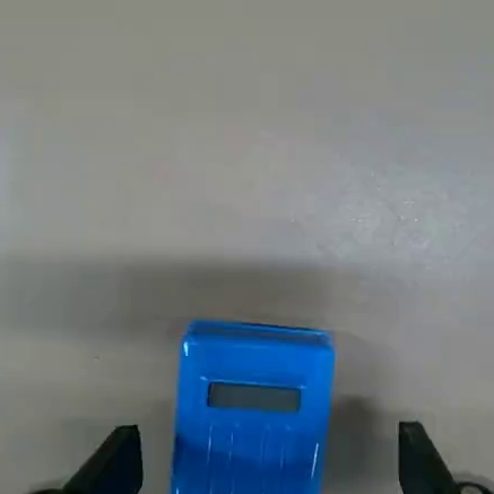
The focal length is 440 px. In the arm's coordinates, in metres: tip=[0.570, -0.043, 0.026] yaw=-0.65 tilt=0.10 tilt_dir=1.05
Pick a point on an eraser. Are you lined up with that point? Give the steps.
Eraser: at (256, 424)
Going straight down, the gripper lands at: (273, 426)
Gap right in the image ≈ -0.005 m
Gap up in the image ≈ 0.005 m
Image right, in the arm's axes = (cos(yaw), sin(yaw)) = (cos(-0.65), sin(-0.65)) = (0.796, -0.605)
Image up, in the arm's axes = (-sin(yaw), cos(yaw)) = (0.605, 0.796)
Move = gap right × image right + gap up × image up = -0.005 × (0.796, -0.605) + 0.005 × (0.605, 0.796) = (-0.001, 0.007) m
New position = tip + move = (0.570, -0.043) + (-0.001, 0.007) = (0.569, -0.036) m
Distance to move = √((-0.001)² + 0.007²) = 0.007 m
Lined up (within 0.02 m)? 0.007 < 0.02, so yes
